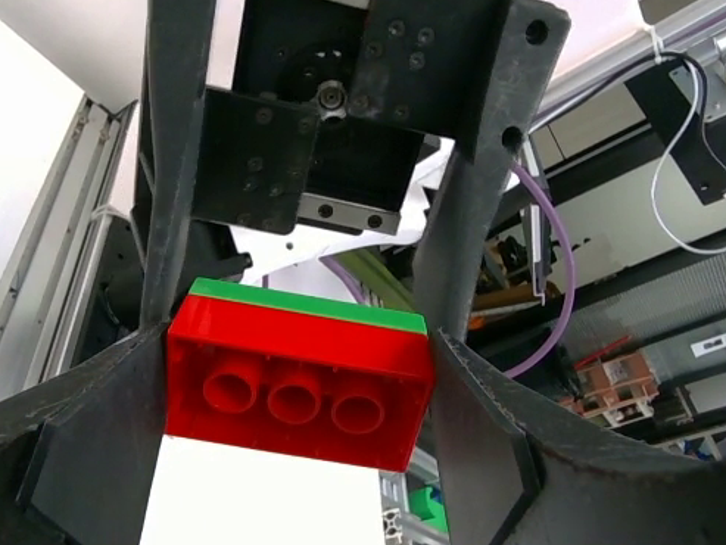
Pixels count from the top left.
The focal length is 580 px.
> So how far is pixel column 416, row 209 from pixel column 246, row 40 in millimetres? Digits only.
351
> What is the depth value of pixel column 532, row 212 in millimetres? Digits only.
744
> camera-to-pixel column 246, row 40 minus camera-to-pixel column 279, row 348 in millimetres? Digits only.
53
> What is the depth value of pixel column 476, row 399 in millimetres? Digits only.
100
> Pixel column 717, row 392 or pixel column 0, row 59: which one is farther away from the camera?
pixel column 717, row 392
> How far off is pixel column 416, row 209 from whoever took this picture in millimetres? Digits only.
526
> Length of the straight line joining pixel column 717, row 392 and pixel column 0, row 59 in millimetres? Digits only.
5156
